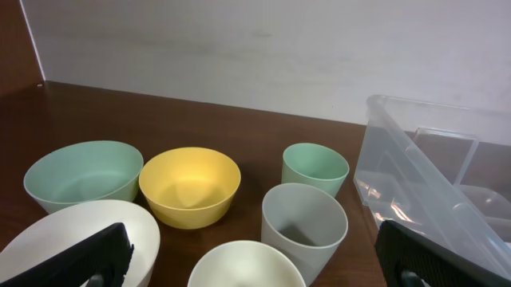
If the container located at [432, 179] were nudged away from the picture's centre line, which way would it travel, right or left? right
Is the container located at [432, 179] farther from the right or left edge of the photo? left
